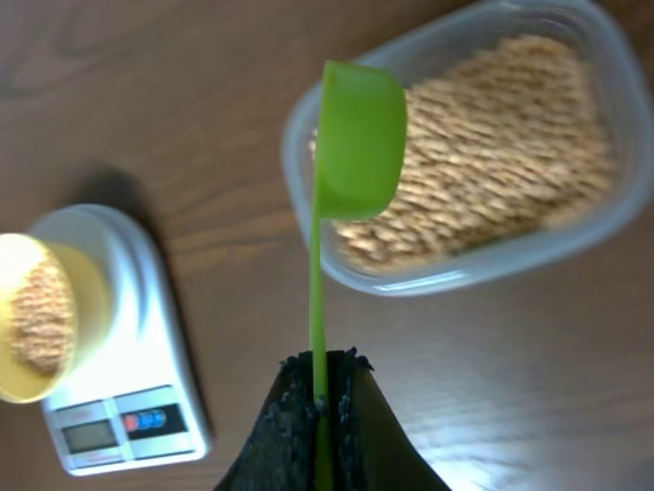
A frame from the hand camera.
The distance separating the green scoop located at (359, 137) and pixel (510, 182) is roughly 13.3 centimeters.
Of pixel (203, 277) and the green scoop located at (359, 137), the one farther from the camera is pixel (203, 277).
The scene depth at pixel (284, 420) is 7.4 centimeters.
Looking through the camera, pixel (635, 78) is about 18.2 centimeters away.
Weighing pixel (29, 293) against pixel (510, 182) for camera distance, the nearer is pixel (510, 182).
Of pixel (199, 368) and pixel (25, 111), the shallower in depth is pixel (199, 368).
The segment joining pixel (284, 420) and pixel (203, 277) has a length of 28.5 centimeters.
